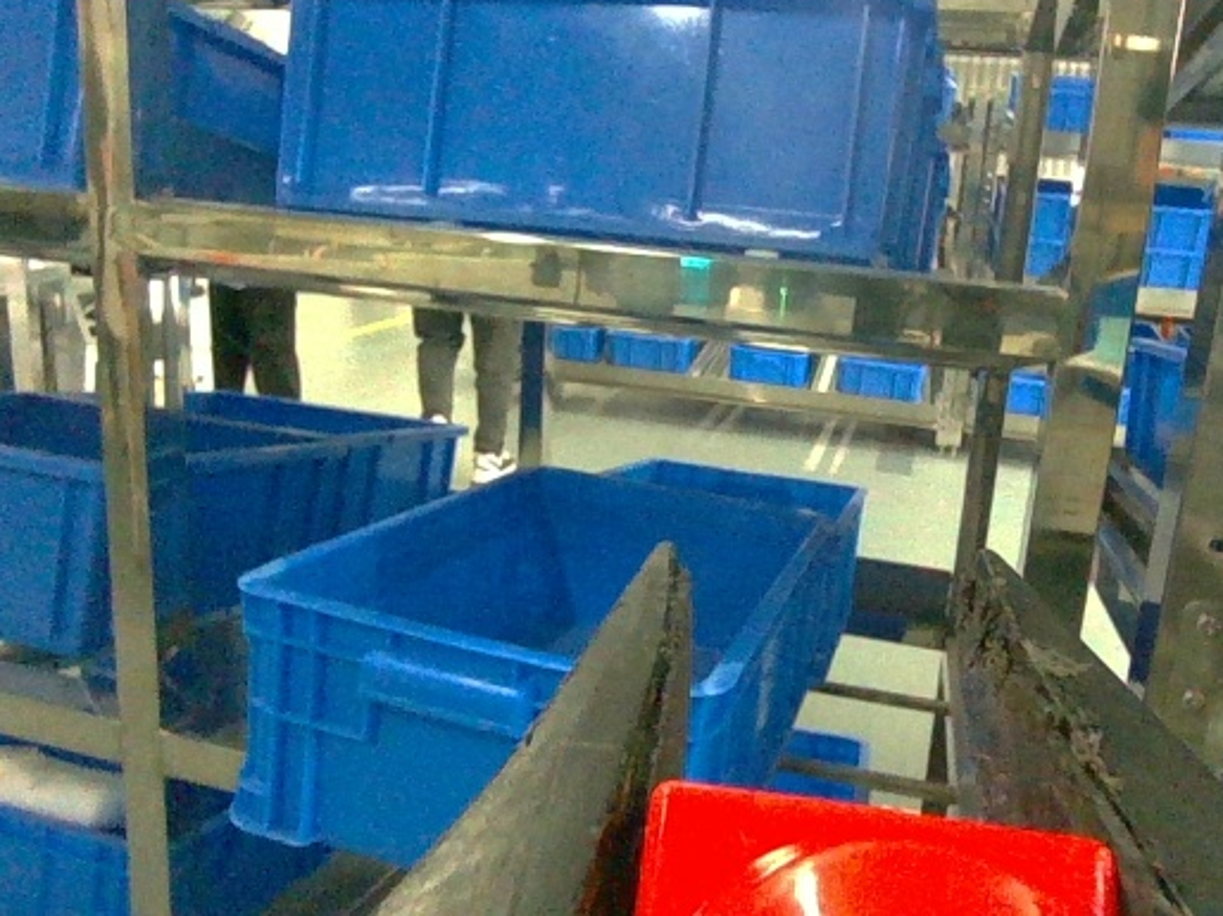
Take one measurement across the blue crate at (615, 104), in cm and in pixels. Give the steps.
Physical size ≈ 46.6 cm
Opposite edges: (293, 81), (922, 126)
Size in the image = √((922 - 293)² + (126 - 81)²) = 631 px
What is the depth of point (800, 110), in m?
0.617
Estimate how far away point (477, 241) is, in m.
0.607
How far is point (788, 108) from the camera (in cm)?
61.8
